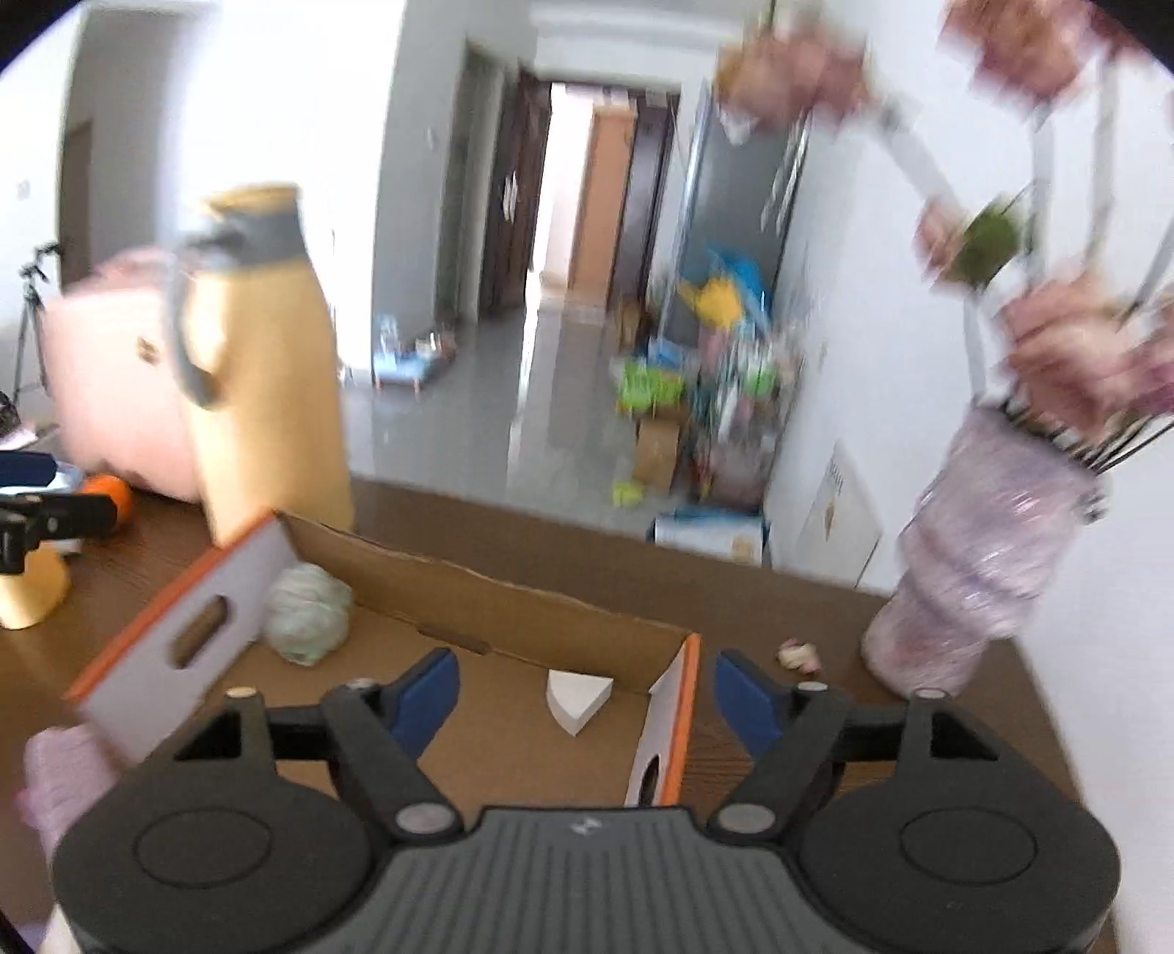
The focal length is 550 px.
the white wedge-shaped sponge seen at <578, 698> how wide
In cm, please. About 3.6 centimeters.
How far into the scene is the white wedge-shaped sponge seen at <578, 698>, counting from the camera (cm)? About 34.1 centimeters.
